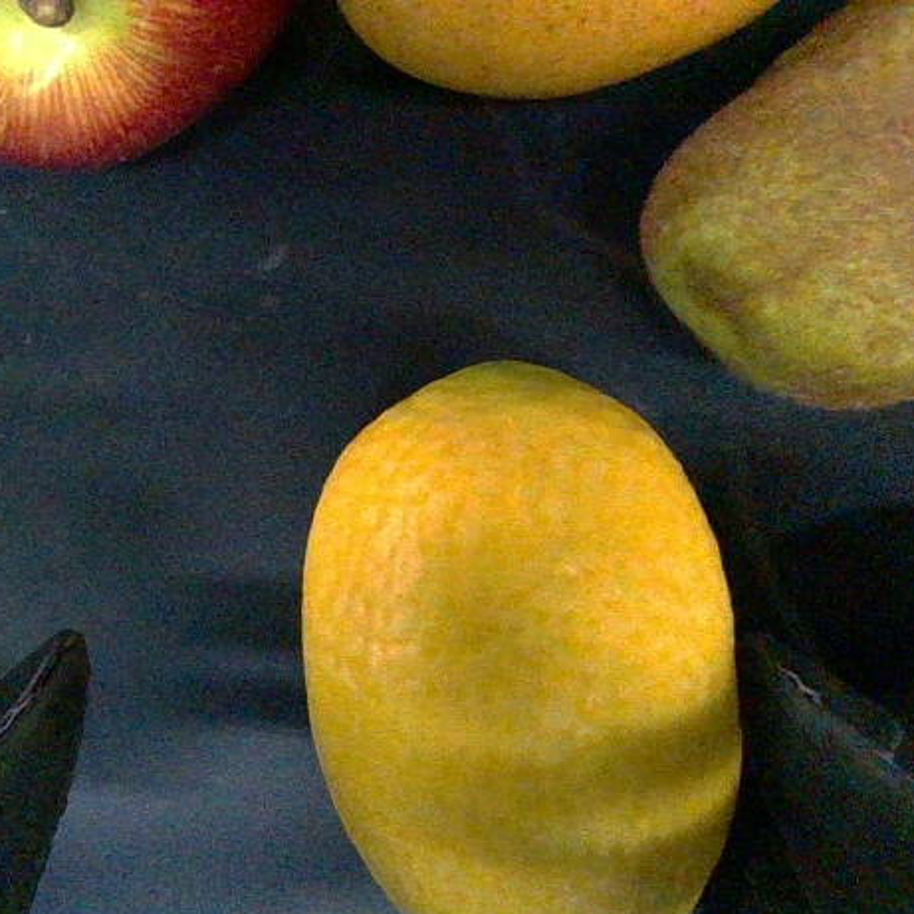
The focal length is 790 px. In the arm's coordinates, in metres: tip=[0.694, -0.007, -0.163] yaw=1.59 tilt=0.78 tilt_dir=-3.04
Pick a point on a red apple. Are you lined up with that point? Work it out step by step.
Red apple: pixel (32, 68)
Going straight down, the gripper lands at: (401, 662)
Gap right in the picture ~ -0.049 m
Gap up in the picture ~ 0.076 m
Picture right, in the arm's axes = (cos(yaw), sin(yaw)) = (cos(1.59), sin(1.59)) = (-0.019, 1.000)
Picture up, in the arm's axes = (-sin(yaw), cos(yaw)) = (-1.000, -0.019)
Move = gap right * picture right + gap up * picture up = -0.049 * (-0.019, 1.000) + 0.076 * (-1.000, -0.019) = (-0.075, -0.050) m
Goal = tip + move = (0.694, -0.007) + (-0.075, -0.050) = (0.619, -0.057) m
Distance to move = sqrt((-0.075)**2 + (-0.050)**2) = 0.090 m
Lined up (within 0.02 m)? 0.090 >= 0.02, so no
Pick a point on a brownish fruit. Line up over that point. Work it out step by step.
Brownish fruit: pixel (825, 221)
Going straight down, the gripper lands at: (401, 662)
Gap right in the picture ~ 0.053 m
Gap up in the picture ~ 0.053 m
Picture right, in the arm's axes = (cos(yaw), sin(yaw)) = (cos(1.59), sin(1.59)) = (-0.019, 1.000)
Picture up, in the arm's axes = (-sin(yaw), cos(yaw)) = (-1.000, -0.019)
Move = gap right * picture right + gap up * picture up = 0.053 * (-0.019, 1.000) + 0.053 * (-1.000, -0.019) = (-0.054, 0.052) m
Goal = tip + move = (0.694, -0.007) + (-0.054, 0.052) = (0.640, 0.045) m
Distance to move = sqrt((-0.054)**2 + 0.052**2) = 0.075 m
Lined up before the move (within 0.02 m)? 0.075 >= 0.02, so no
